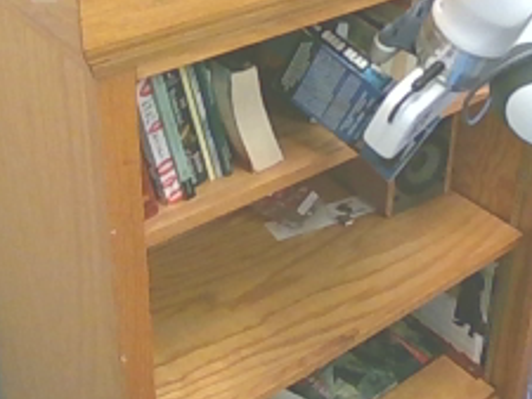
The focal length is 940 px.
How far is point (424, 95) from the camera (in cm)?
87.5
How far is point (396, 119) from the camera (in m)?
0.877
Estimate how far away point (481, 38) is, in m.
0.845
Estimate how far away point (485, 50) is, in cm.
85.2
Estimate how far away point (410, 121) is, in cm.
87.0
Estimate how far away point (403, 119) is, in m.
0.873
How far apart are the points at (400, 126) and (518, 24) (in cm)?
14.3
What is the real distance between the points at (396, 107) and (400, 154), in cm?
16.2
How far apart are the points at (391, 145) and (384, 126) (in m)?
0.020
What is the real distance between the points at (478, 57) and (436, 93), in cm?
5.4
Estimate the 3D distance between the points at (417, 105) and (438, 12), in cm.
8.7
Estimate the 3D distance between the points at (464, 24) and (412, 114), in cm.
9.5
